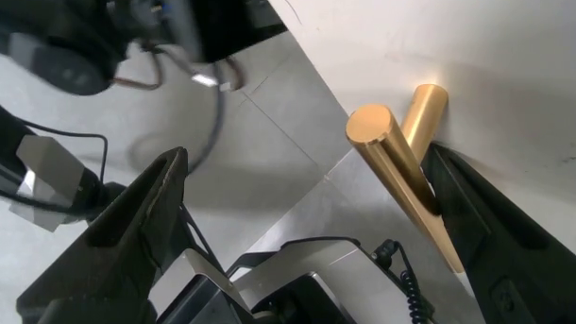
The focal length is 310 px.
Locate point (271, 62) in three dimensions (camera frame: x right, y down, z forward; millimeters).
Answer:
(-37, -223, 696)

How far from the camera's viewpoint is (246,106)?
746 millimetres

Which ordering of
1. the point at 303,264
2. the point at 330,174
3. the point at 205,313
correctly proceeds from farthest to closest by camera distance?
the point at 330,174, the point at 303,264, the point at 205,313

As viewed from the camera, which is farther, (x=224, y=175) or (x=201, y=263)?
(x=224, y=175)

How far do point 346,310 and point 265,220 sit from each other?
0.461 m

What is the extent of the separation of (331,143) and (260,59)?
15.58 inches

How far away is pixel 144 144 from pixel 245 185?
0.341 metres

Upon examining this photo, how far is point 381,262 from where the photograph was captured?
29.49 inches

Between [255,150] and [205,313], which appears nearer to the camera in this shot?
[205,313]

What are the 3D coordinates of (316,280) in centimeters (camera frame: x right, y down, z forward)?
(7.3, 30.1, 78.1)

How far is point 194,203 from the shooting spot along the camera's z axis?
2.944ft

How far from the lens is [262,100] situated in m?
0.756

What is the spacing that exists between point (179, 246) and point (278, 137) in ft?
1.279

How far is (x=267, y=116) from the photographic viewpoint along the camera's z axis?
797 mm

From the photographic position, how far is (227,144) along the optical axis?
31.57 inches

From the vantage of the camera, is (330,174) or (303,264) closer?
(303,264)

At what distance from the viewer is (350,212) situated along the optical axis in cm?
98.8

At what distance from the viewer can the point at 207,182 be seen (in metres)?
0.865

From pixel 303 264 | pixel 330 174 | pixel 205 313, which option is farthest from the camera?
pixel 330 174

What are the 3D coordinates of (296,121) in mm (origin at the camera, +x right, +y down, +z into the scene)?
(25, -111, 855)

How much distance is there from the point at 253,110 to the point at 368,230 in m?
0.496

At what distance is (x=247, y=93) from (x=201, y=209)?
0.402 metres

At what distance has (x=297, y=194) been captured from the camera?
108.5cm
